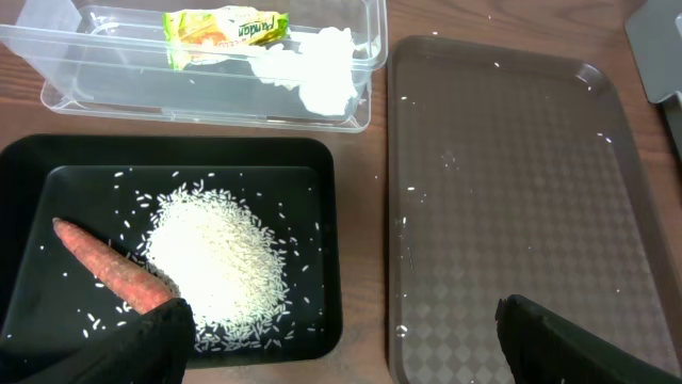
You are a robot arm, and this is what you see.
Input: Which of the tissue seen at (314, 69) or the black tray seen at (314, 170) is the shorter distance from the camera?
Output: tissue
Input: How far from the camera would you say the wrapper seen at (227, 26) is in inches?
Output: 14.3
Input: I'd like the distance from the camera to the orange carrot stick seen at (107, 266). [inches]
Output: 10.7
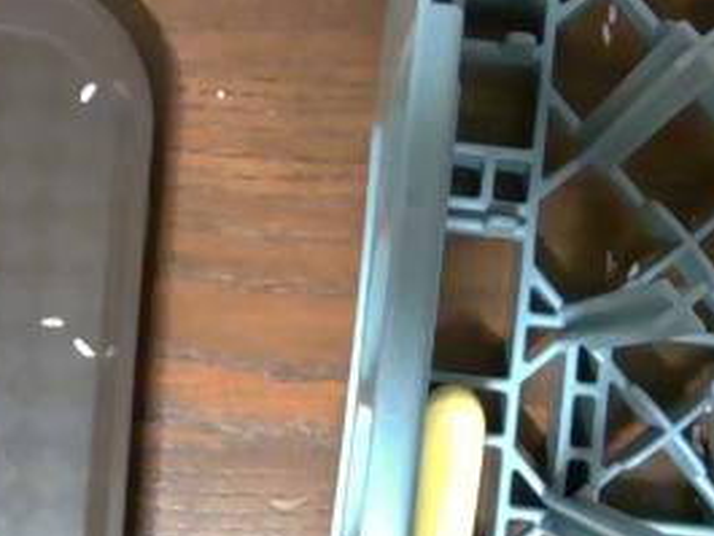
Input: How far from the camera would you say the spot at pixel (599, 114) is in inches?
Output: 9.2
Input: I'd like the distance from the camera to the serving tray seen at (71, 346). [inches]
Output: 10.3
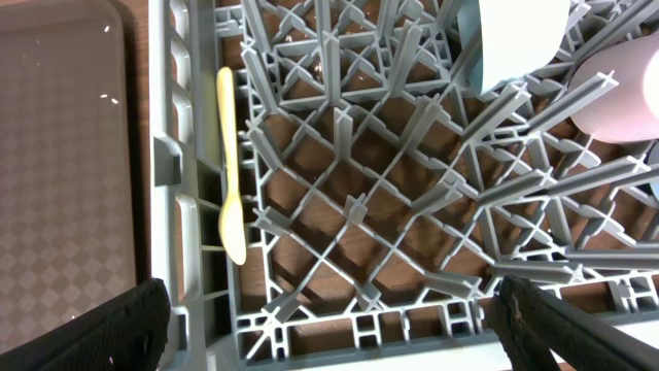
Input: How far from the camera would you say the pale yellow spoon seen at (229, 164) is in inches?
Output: 10.1
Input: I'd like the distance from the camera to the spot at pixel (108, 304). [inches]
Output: 3.1
